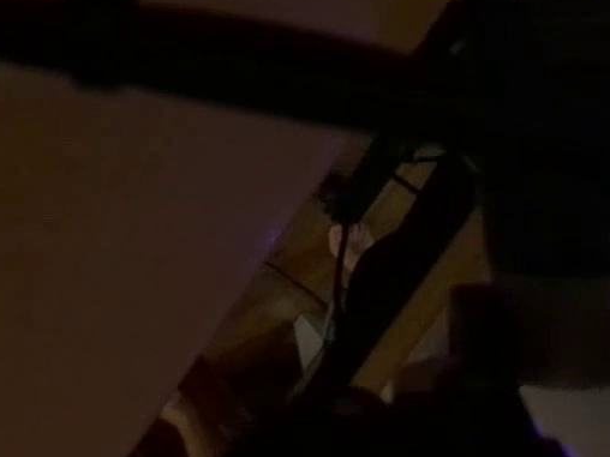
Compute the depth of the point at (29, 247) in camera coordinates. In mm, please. 357 millimeters.
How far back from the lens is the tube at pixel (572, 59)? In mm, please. 117 millimeters.
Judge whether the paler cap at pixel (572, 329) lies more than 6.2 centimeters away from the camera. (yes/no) Yes.
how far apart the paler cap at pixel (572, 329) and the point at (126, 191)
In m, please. 0.252 meters.
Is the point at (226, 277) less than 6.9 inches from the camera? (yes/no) No.
